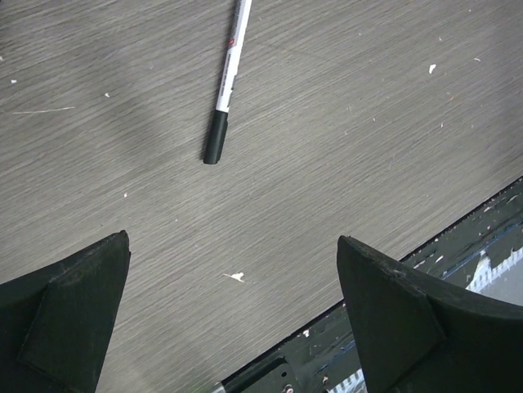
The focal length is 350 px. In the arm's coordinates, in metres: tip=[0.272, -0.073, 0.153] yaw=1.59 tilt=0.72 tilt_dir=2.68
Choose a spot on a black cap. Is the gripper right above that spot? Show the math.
Black cap: at (216, 138)
Spot straight below the gripper: (166, 179)
Error right in the picture ≈ 0.039 m
Error up in the picture ≈ 0.031 m
Picture right, in the arm's axes = (cos(yaw), sin(yaw)) = (cos(1.59), sin(1.59)) = (-0.019, 1.000)
Picture up, in the arm's axes = (-sin(yaw), cos(yaw)) = (-1.000, -0.019)
Move = error right · picture right + error up · picture up = 0.039 · (-0.019, 1.000) + 0.031 · (-1.000, -0.019) = (-0.032, 0.038) m
New position = tip + move = (0.272, -0.073) + (-0.032, 0.038) = (0.240, -0.035) m
Distance to move = √((-0.032)² + 0.038²) = 0.050 m
Lined up (within 0.02 m)? 0.050 ≥ 0.02, so no
